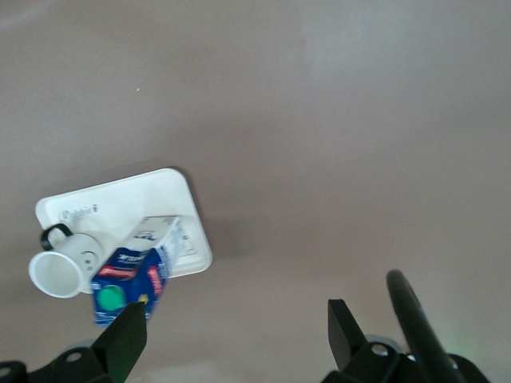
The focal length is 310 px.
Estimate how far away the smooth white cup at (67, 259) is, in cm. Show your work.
Physical size ≈ 11.9 cm
Edge pixels: (52, 295), (79, 233)
Apparent size = sqrt((79 - 52)^2 + (295 - 233)^2) = 68 px
Depth = focal length * physical size / apparent size = 310 * 11.9 / 68 = 54.2 cm
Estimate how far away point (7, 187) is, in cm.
59.7
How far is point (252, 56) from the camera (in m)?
0.497
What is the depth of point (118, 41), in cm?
50.1
